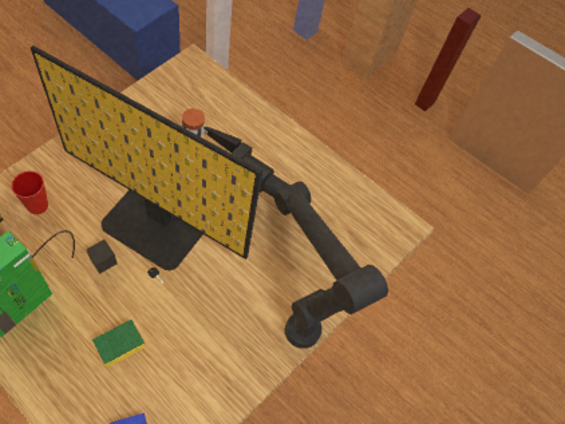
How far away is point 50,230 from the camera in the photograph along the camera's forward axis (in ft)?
4.204

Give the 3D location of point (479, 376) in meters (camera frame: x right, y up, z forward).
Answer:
(0.727, -0.618, 2.187)

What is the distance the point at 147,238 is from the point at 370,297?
23.98 inches

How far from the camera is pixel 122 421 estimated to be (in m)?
1.053

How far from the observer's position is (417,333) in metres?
2.244

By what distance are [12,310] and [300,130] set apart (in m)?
0.851

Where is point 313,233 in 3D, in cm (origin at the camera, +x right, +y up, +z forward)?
(5.6, -4.2, 108.4)

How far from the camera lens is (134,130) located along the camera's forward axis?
1.042m

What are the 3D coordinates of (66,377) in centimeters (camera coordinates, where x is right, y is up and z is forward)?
(-44.9, -34.5, 110.7)

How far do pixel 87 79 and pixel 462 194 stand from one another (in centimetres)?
198.4

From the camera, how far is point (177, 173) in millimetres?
1075

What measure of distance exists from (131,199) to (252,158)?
0.311 m

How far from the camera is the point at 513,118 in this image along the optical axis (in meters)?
2.485

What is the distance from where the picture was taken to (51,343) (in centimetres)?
114.1

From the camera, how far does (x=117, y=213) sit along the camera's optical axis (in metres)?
1.319

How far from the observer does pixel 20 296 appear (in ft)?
3.595

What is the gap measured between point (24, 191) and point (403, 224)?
2.993 ft
